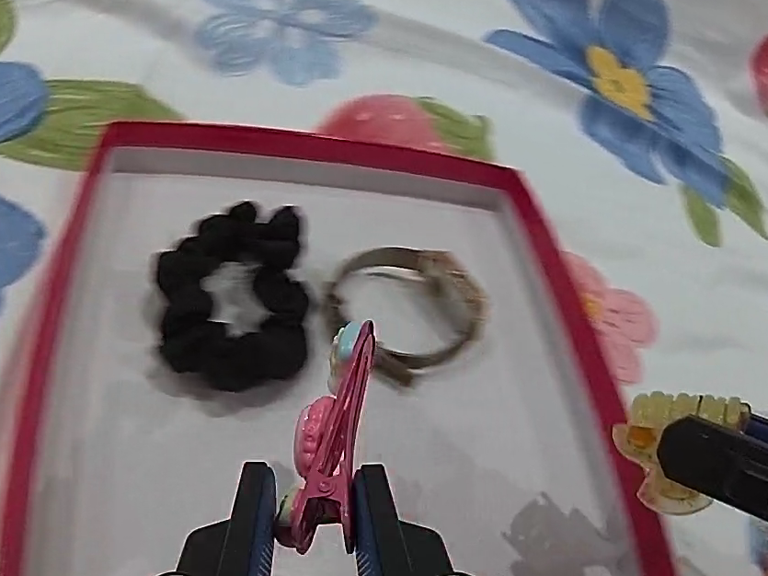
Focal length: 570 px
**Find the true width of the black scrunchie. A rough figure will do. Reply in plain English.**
About 5 cm.

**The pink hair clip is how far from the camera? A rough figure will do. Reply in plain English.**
I'd estimate 12 cm.

